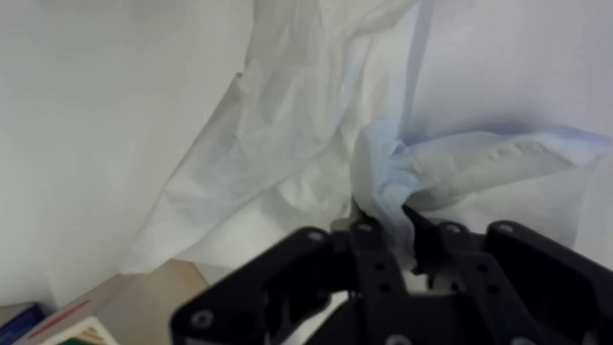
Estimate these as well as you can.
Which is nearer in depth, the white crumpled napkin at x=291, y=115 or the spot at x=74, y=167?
The white crumpled napkin at x=291, y=115
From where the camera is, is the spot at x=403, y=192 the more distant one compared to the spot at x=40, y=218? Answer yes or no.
No
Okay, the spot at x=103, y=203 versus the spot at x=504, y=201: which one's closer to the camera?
The spot at x=504, y=201
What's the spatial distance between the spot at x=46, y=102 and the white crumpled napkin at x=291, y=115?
14.0 centimetres
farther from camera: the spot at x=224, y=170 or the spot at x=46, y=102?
The spot at x=46, y=102
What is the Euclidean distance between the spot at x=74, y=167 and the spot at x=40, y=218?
4.9 centimetres
